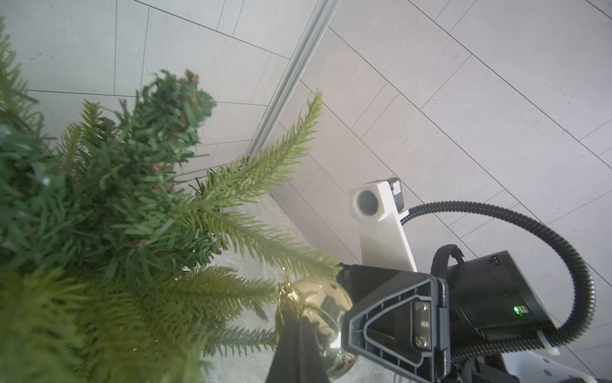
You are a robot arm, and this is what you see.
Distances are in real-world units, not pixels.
need distance the point at x=117, y=87 to the point at x=493, y=333 Answer: 561 millimeters
Guess how far the point at x=493, y=333 is from the lens. Answer: 200 millimeters
How do the point at x=133, y=151 and the point at x=80, y=98 compare, which is closer to the camera? Answer: the point at x=133, y=151
I need to know: is the point at x=416, y=105 over 270 millimeters from the camera? Write 1 for yes and 0 for no. Answer: 1
What is the depth value of the point at x=342, y=123? Answer: 575 millimeters
Can you tell if the point at x=401, y=121 is more than 1200 millimeters away from the camera? Write 1 for yes and 0 for no. Answer: 0
